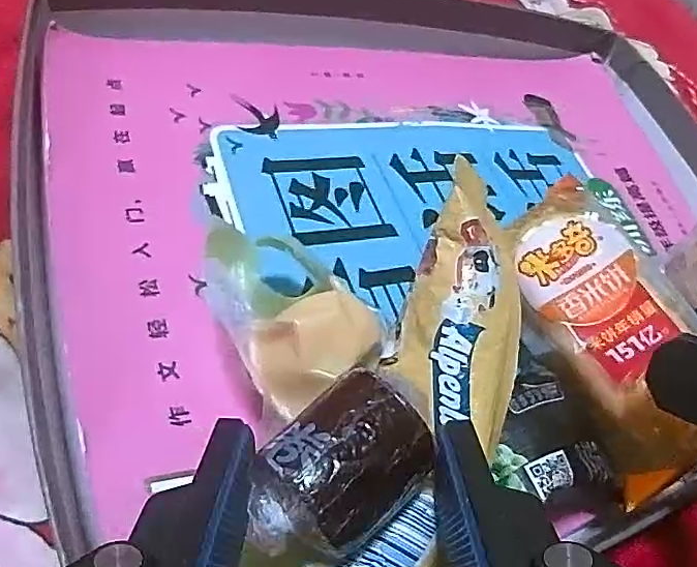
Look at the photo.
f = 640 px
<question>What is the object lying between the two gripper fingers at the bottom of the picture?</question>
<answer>A dark brown wrapped snack</answer>
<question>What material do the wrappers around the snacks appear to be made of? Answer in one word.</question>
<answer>Plastic</answer>
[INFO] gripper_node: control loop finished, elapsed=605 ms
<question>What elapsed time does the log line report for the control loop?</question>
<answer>The log line reports an elapsed time of 605 ms.</answer>
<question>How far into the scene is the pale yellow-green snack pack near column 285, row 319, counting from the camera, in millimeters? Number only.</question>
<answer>149</answer>
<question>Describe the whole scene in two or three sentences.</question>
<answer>Several wrapped snacks lie in a dark-rimmed tray, on top of a pink printed sheet or cover with a blue panel and large Chinese characters. The tray rests on a mostly red patterned surface. Two dark gripper fingers reach in from the bottom of the view.</answer>
